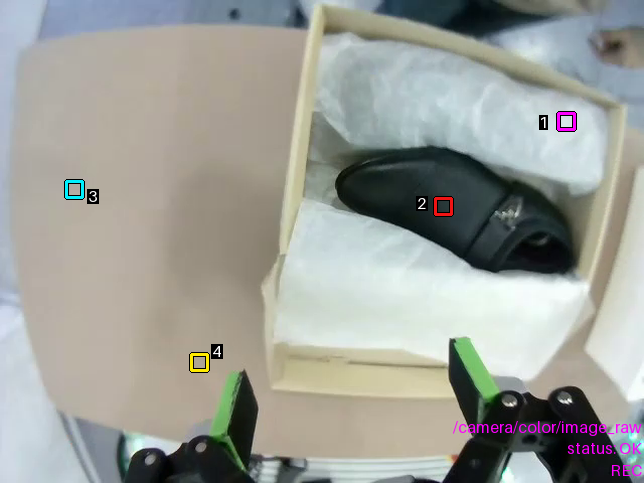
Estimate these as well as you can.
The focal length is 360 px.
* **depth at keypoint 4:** 470 mm
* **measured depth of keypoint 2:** 318 mm
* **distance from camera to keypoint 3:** 386 mm
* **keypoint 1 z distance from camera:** 272 mm
